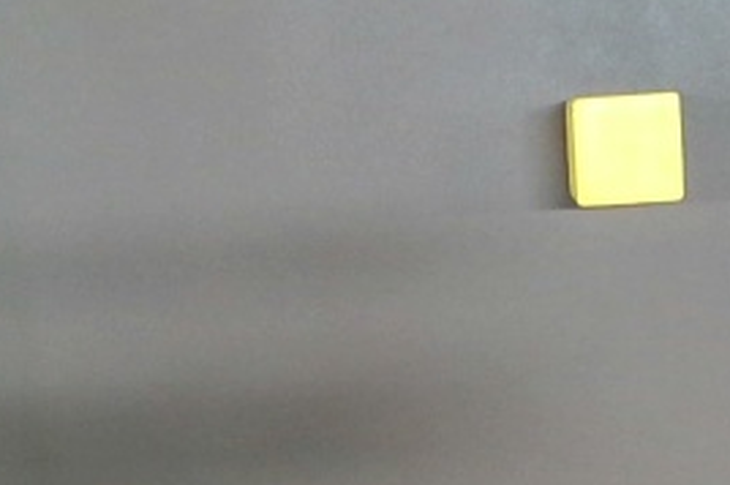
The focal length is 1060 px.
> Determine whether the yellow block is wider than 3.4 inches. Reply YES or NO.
NO
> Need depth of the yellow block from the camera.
Approximately 18.9 inches
